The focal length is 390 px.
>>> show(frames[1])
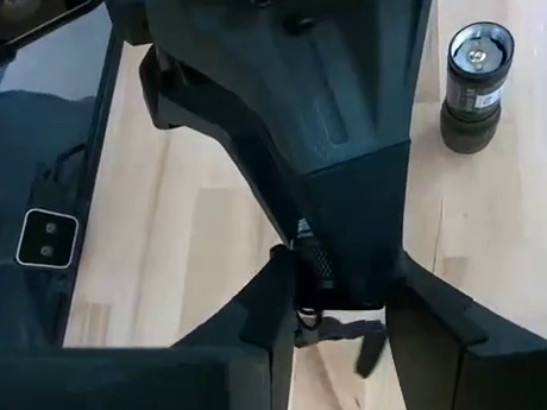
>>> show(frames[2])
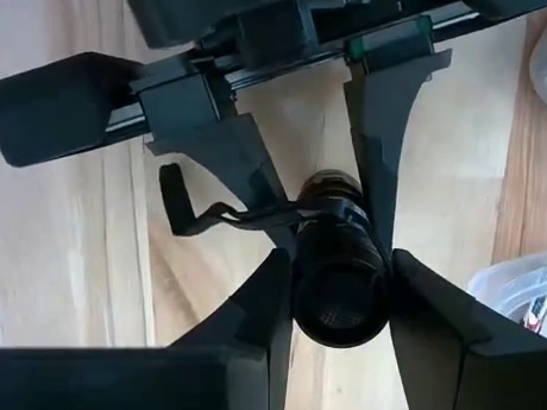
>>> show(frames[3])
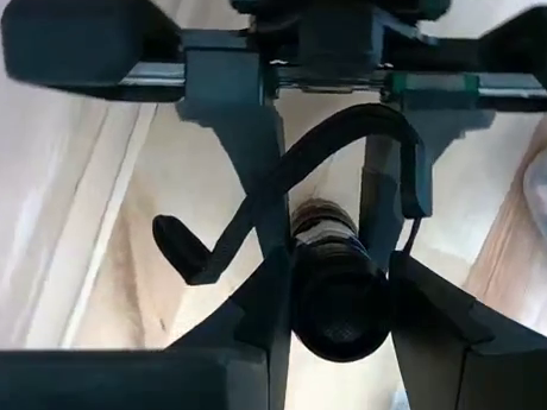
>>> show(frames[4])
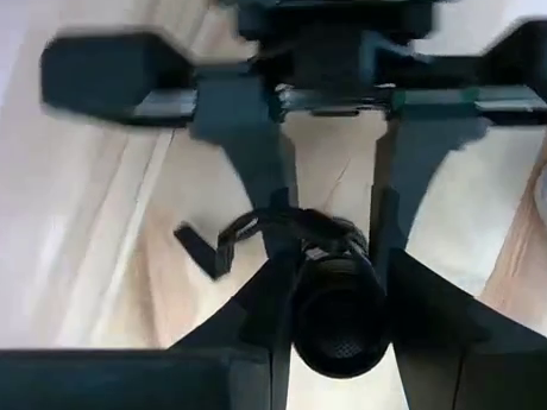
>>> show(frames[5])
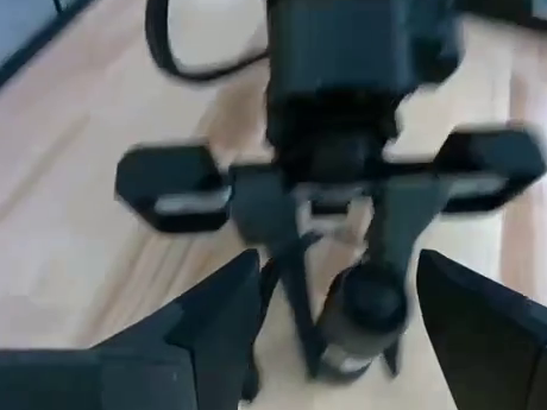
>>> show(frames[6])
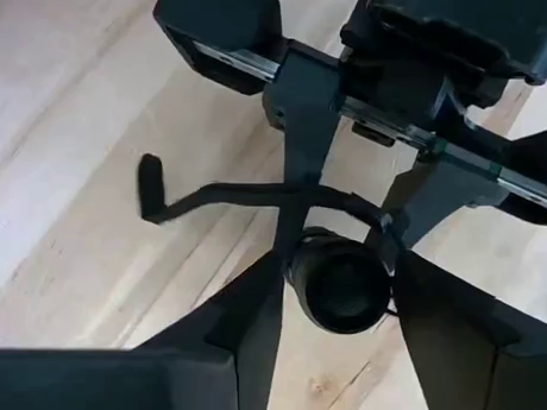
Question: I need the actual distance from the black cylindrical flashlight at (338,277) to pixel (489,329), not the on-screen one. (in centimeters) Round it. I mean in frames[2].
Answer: 3 centimeters

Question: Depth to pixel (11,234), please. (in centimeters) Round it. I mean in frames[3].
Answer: 19 centimeters

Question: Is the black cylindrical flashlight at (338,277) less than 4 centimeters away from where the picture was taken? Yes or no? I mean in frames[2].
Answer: no

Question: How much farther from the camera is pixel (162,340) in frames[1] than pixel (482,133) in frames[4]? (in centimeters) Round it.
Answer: 19 centimeters

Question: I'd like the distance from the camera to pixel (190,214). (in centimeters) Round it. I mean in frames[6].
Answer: 22 centimeters

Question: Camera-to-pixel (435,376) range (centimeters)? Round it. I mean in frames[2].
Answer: 7 centimeters

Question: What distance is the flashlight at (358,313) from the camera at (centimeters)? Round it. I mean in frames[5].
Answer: 12 centimeters

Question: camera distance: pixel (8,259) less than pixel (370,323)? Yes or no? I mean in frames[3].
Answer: no

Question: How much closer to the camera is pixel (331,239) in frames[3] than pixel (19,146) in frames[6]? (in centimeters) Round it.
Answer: 11 centimeters

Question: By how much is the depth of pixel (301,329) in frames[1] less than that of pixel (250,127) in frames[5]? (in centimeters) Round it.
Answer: 21 centimeters

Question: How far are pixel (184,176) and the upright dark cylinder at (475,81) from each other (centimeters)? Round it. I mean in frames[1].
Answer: 23 centimeters

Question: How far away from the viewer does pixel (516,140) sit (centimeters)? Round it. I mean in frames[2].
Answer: 17 centimeters

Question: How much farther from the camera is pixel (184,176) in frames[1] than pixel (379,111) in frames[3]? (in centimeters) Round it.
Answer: 22 centimeters

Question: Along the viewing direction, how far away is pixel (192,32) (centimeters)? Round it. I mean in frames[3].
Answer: 10 centimeters

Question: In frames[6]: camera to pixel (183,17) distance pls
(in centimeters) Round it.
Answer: 14 centimeters

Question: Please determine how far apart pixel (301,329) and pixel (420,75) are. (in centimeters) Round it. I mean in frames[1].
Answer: 23 centimeters

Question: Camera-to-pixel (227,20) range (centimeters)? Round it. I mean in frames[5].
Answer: 38 centimeters

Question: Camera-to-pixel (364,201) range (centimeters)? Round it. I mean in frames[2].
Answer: 14 centimeters

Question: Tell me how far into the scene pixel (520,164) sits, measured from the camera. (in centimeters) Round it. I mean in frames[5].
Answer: 16 centimeters

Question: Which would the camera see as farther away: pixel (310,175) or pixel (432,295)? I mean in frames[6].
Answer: pixel (310,175)

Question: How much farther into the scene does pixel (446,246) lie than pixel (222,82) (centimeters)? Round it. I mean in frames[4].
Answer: 7 centimeters

